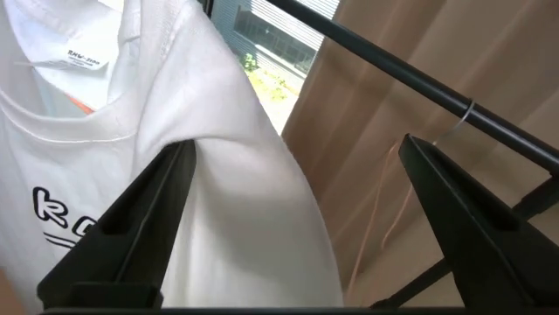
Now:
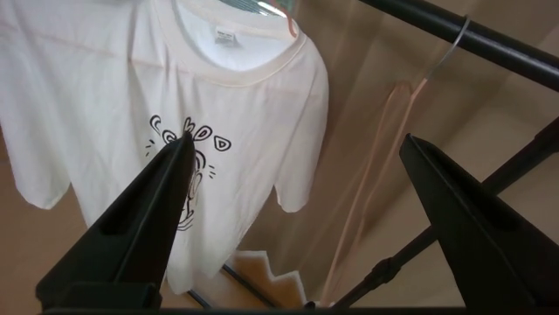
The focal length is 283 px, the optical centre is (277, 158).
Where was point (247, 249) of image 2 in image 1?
hidden
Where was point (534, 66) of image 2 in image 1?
[522, 142]
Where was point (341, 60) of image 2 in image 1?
[350, 114]
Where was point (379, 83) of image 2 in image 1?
[383, 138]
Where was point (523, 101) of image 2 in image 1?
[508, 169]
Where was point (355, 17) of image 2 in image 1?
[367, 79]
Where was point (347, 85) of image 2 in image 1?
[353, 136]
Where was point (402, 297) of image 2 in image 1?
out of view
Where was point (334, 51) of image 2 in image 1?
[345, 105]
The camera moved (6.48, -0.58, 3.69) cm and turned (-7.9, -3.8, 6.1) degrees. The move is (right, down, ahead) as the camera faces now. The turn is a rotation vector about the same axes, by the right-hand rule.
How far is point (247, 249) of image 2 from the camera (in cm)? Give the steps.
In image 1: hidden, so can't triangulate
Depth ≈ 135.0 cm
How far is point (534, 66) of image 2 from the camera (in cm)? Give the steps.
In image 1: (522, 142)
Lens distortion: too large to triangulate
Depth ≈ 32.3 cm
